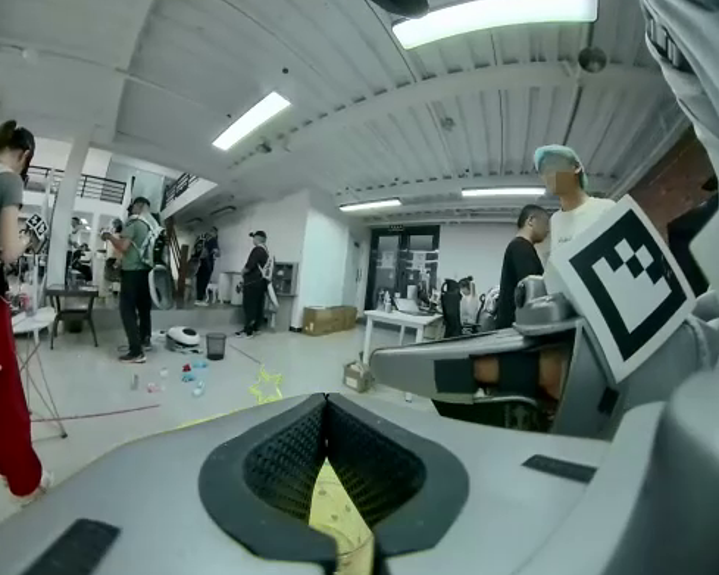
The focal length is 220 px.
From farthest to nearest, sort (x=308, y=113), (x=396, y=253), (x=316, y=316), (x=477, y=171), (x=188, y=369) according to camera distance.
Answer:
1. (x=396, y=253)
2. (x=316, y=316)
3. (x=477, y=171)
4. (x=308, y=113)
5. (x=188, y=369)

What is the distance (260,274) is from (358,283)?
295.4 cm

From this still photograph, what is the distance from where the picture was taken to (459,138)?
8.265ft

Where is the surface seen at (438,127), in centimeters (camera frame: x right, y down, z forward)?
(101.8, -192.1, 232.2)

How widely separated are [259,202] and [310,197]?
149.3 cm

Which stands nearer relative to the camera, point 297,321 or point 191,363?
point 191,363

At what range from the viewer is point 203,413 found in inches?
50.77

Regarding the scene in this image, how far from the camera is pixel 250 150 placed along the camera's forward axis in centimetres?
292.0

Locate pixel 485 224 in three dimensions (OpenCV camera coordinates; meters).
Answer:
(2.947, -1.435, 4.804)

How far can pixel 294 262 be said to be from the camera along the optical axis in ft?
13.867

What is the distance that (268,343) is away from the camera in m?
3.297

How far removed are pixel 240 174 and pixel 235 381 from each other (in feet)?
11.014

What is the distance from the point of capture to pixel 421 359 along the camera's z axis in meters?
0.152

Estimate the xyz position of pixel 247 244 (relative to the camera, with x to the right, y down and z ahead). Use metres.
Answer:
(-2.659, -1.040, 4.820)

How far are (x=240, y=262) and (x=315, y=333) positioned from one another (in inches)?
103.96

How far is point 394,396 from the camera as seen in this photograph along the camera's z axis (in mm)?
2221

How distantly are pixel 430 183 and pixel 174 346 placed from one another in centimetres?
479.5

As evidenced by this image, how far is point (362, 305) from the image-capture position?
6.032 metres

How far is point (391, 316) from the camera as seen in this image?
2.282 meters

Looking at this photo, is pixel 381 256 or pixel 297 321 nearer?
pixel 297 321

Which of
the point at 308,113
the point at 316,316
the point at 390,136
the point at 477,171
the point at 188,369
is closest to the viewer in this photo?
the point at 188,369

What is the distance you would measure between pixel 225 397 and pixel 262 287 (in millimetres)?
2187

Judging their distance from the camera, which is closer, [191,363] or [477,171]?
[191,363]
